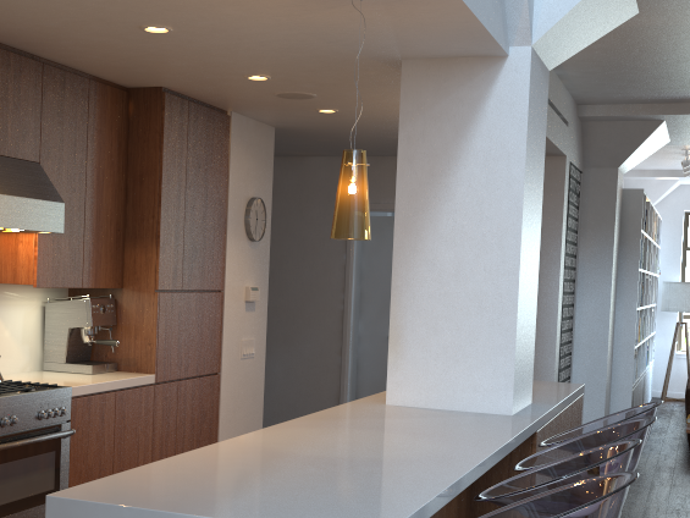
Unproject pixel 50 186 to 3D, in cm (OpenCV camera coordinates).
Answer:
(-146, -36, 531)

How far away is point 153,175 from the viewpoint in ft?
20.2

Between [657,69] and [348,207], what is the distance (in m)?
4.59

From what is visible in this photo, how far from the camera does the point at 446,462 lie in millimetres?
3614

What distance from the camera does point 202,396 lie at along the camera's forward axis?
6.73 meters

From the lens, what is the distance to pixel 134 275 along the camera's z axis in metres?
6.18

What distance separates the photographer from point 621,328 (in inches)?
416

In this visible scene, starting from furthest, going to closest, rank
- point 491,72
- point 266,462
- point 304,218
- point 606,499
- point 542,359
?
1. point 304,218
2. point 542,359
3. point 491,72
4. point 266,462
5. point 606,499

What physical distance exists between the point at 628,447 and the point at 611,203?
6907 millimetres

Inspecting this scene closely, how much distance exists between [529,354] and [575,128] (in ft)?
14.3

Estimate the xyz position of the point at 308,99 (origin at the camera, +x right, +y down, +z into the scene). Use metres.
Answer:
(-0.22, -0.94, 6.47)

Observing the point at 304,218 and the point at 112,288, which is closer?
the point at 112,288

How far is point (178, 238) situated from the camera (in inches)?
251

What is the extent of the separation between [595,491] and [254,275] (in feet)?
15.8

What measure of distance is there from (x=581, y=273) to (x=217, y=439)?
4394 mm

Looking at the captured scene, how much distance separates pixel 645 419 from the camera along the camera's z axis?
13.0 feet

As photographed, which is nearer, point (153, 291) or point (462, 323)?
point (462, 323)

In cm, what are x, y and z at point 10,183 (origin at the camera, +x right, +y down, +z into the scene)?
(-155, -35, 496)

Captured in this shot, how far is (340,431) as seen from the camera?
4.20 metres

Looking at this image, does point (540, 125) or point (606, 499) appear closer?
point (606, 499)

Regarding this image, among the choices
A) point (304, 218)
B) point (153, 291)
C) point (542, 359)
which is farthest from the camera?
point (304, 218)

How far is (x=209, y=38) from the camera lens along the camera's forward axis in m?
4.87

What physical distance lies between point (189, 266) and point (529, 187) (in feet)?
7.45
